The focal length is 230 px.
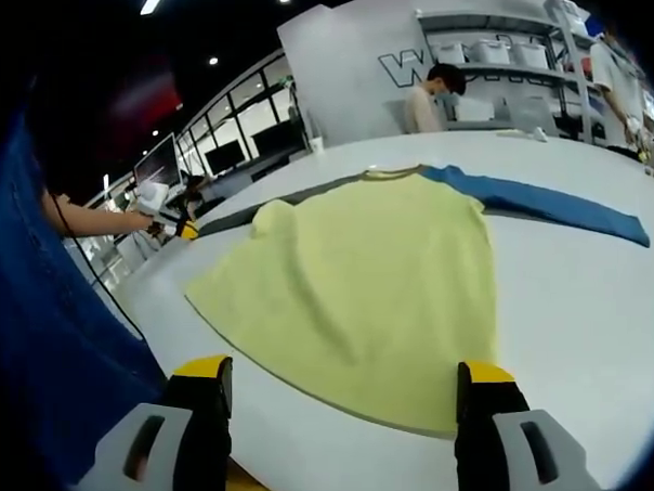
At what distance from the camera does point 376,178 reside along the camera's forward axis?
430mm

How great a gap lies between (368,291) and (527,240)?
0.178m

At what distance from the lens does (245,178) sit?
233.5cm

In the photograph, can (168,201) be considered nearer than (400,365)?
No

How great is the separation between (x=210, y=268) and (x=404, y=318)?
0.983ft

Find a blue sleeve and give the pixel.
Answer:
(550, 204)

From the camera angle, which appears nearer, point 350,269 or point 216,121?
point 350,269

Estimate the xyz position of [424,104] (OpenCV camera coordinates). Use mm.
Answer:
(556, -832, 1065)

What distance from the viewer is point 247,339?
7.11 inches

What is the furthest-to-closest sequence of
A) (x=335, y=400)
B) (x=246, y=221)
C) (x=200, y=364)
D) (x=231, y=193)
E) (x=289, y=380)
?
(x=231, y=193) > (x=246, y=221) > (x=289, y=380) > (x=335, y=400) > (x=200, y=364)

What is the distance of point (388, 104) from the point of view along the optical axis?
1.328m

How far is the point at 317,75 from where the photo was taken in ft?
7.484

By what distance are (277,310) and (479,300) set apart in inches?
6.71

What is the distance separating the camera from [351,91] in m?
2.311

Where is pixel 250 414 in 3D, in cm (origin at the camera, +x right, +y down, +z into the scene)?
(-5.3, 11.3, 11.8)

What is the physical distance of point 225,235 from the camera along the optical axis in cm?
45.2

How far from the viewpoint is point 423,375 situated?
10.9cm

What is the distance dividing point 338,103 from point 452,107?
1353 millimetres
